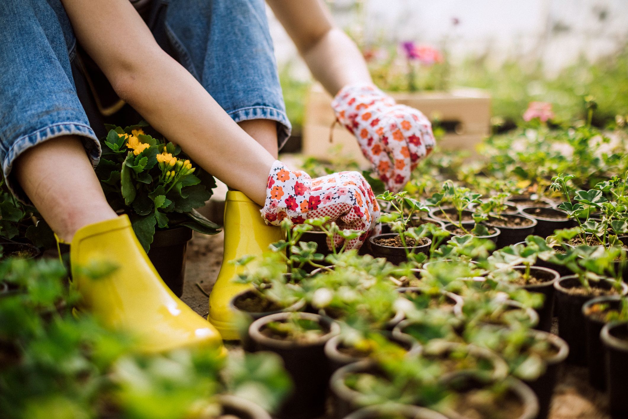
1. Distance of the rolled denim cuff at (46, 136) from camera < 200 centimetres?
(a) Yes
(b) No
(a) Yes
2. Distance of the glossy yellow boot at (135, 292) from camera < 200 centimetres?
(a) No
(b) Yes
(b) Yes
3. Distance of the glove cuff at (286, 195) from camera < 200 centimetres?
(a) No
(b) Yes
(b) Yes
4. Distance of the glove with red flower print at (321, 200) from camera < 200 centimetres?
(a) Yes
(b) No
(a) Yes
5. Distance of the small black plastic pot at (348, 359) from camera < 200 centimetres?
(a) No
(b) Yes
(b) Yes
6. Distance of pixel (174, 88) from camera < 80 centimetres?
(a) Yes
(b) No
(b) No
